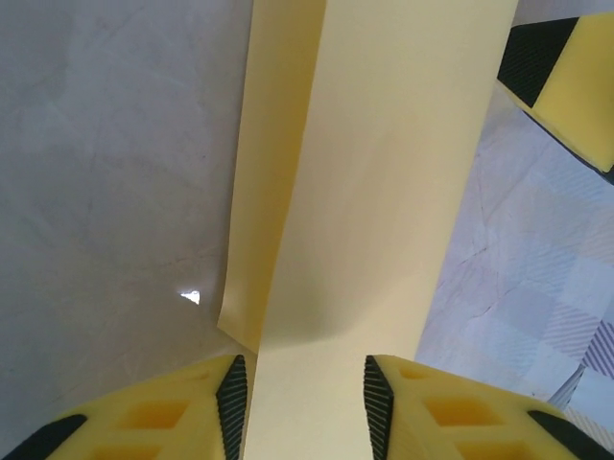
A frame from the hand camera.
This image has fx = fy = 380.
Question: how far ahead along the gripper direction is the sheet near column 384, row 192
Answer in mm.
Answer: About 29 millimeters.

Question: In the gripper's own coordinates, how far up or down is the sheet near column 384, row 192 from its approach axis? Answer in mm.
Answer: Up 37 millimeters.

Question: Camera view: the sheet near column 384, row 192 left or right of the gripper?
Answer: Right.

